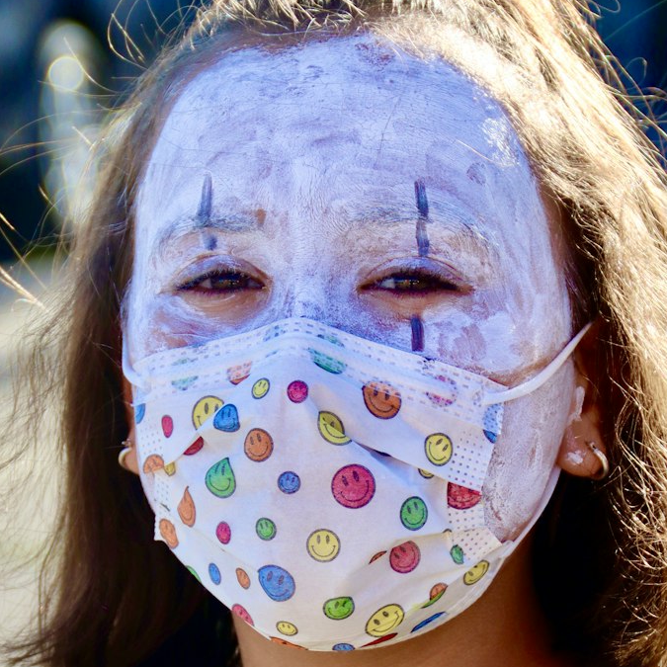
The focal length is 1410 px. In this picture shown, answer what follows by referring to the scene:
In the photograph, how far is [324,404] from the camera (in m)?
1.65

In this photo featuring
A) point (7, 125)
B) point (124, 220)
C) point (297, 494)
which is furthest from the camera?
point (7, 125)

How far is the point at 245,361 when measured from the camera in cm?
171

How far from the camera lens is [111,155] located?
6.99ft

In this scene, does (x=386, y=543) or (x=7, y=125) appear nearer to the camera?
(x=386, y=543)

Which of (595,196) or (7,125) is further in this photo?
(7,125)

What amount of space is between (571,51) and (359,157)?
43 centimetres

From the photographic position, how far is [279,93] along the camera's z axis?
5.84ft

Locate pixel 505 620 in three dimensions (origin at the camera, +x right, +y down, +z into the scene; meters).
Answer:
(0.22, 0.37, 1.84)

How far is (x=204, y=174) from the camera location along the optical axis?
1.79m

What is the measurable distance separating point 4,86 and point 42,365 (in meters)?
5.03

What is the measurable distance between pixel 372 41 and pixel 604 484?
66 cm

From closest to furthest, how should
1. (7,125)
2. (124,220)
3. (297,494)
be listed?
(297,494) < (124,220) < (7,125)

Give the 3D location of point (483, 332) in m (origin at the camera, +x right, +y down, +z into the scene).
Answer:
(0.18, 0.00, 1.72)

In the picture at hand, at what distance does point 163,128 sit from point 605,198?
0.60 meters

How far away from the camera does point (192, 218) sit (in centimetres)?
179

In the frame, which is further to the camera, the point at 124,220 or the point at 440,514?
the point at 124,220

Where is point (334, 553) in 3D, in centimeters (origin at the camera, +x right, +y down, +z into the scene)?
(0, 25, 162)

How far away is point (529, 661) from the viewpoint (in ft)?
5.96

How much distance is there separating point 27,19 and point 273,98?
560 centimetres

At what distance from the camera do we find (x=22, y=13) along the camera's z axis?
22.9 ft

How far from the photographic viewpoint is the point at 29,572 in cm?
442

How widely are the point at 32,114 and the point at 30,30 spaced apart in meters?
0.42
